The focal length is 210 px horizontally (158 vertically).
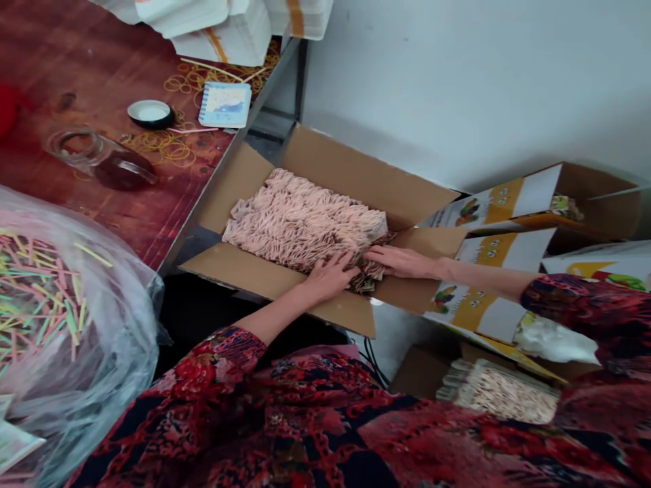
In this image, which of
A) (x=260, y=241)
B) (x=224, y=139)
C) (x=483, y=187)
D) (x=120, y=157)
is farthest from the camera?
(x=483, y=187)

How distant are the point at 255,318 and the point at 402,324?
98.1 cm

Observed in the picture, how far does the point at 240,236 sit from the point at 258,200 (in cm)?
12.0

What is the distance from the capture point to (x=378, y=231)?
565mm

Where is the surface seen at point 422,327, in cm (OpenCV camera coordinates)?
(48.7, 56.3, 112.1)

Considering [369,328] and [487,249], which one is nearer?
[369,328]

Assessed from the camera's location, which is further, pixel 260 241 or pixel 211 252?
pixel 260 241

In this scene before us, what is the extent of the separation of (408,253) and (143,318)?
465 millimetres

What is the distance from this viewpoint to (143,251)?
0.315 m

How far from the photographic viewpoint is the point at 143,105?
1.036 ft

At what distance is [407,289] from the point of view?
1.393 feet

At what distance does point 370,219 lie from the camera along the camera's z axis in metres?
0.529

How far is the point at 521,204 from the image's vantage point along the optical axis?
73.0 cm

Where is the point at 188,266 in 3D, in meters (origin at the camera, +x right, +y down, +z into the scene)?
(-0.239, 0.053, 0.349)

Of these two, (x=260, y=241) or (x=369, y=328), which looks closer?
(x=369, y=328)

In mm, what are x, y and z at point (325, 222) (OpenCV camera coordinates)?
(-2, -69, 518)

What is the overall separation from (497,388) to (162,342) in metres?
0.967

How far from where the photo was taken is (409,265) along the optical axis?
407 mm

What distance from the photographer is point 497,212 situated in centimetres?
79.9

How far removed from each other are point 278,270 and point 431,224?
100.1 centimetres

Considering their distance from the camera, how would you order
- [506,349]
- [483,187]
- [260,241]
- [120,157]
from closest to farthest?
[120,157] → [260,241] → [506,349] → [483,187]

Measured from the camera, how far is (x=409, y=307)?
40.6 cm

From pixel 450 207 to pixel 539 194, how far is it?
40.5 cm
